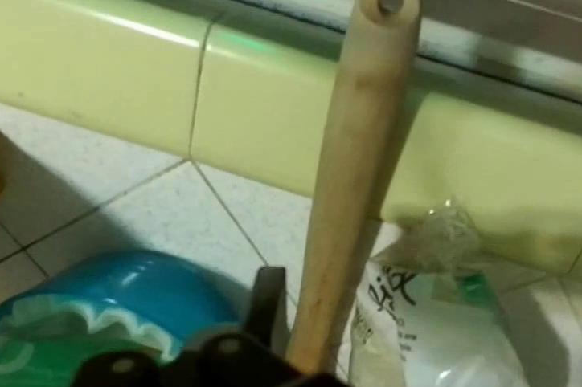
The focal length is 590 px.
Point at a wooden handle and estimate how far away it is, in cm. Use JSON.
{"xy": [382, 37], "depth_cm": 17.4}
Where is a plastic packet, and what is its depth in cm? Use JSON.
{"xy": [432, 358], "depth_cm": 20.0}
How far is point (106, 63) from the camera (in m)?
0.215
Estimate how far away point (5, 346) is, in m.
0.218
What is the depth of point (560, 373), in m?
0.261
